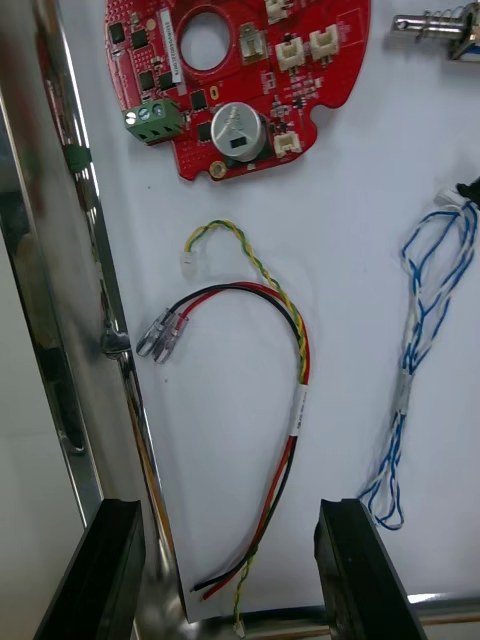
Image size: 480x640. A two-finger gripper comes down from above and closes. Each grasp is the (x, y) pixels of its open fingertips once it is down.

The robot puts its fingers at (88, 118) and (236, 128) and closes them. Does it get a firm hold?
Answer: No

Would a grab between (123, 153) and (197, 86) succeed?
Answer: Yes

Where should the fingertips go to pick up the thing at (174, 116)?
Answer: [[144, 77], [173, 168]]

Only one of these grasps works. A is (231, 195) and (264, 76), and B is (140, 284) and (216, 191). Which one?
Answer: A

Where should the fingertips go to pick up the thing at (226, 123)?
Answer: [[210, 183], [283, 91]]

